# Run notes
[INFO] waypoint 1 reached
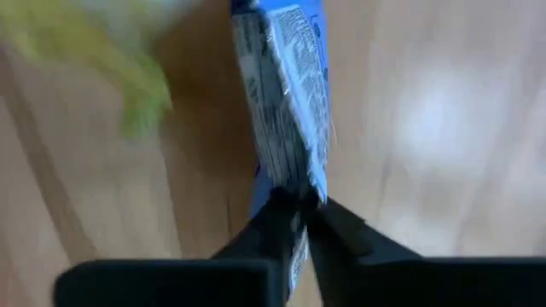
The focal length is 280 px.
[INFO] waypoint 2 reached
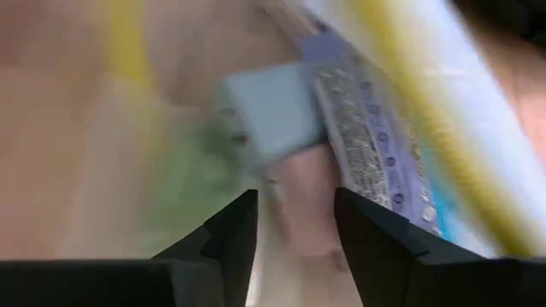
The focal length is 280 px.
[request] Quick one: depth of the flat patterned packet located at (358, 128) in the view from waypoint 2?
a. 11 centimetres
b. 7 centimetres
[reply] a. 11 centimetres
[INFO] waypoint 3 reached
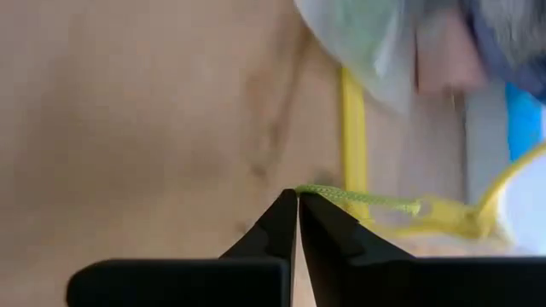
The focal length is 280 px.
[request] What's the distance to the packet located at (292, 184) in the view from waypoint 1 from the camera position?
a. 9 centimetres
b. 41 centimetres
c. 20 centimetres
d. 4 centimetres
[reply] a. 9 centimetres
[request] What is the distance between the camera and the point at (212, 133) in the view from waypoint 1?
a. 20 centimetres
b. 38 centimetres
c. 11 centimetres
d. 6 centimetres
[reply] c. 11 centimetres
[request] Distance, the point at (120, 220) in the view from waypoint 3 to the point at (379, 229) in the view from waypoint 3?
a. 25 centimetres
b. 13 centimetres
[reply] b. 13 centimetres
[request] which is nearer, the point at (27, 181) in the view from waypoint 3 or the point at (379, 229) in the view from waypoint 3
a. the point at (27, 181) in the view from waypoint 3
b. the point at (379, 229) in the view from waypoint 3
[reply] a. the point at (27, 181) in the view from waypoint 3
